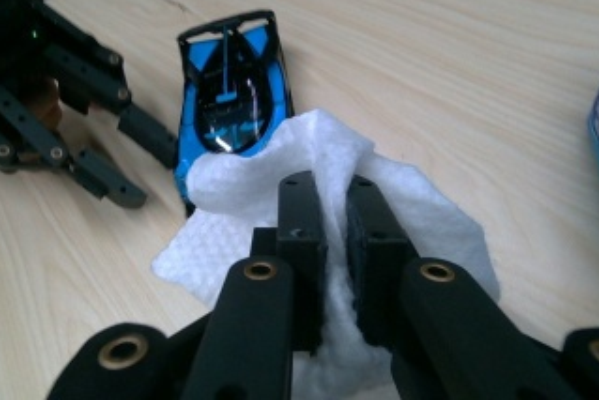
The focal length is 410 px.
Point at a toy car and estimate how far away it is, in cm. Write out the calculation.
Pixel: (237, 96)
Edges: (182, 109), (291, 112)
Size in pixels = sqrt((291 - 182)^2 + (112 - 109)^2) = 109 px
True size: about 6.4 cm
Distance from the camera = focal length * true size / size in pixels = 410 * 6.4 / 109 = 24.1 cm
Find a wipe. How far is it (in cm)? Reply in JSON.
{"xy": [231, 181], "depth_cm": 9.9}
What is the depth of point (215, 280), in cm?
11.0
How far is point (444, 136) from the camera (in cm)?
21.4
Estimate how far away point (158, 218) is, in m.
0.222
